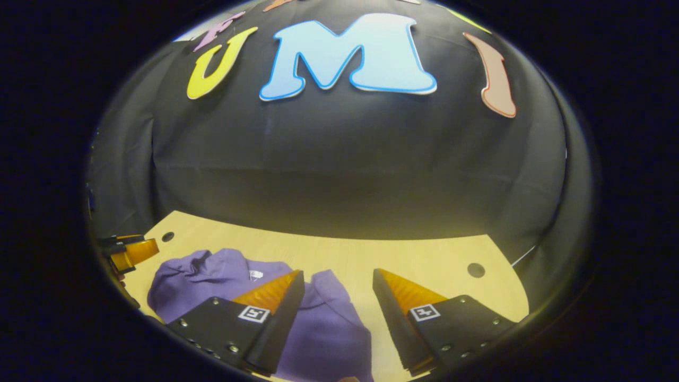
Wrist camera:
Q1. Less than 80 centimetres from the camera: is that where the point at (303, 248) is? (Y/N)
A1. Y

Q2. Give an estimate of the distance between the point at (303, 248) and the point at (446, 230). A rough figure will do.
A2. about 35 centimetres

Q3. Looking at this photo, would you say the point at (295, 100) is nearer to the camera than the point at (289, 214)? (Y/N)
A3. Y

Q4. When you look at this photo, can you tell me which of the two, the point at (422, 165) or the point at (446, 230), is positioned farther away from the camera that took it?
A4. the point at (446, 230)

Q5. Tell me the distance from the viewpoint to the point at (483, 212). A rough figure will do.
A5. about 32 centimetres

Q6. Please determine how far apart the point at (422, 165) and the point at (295, 100) are. A rough figure will do.
A6. about 29 centimetres

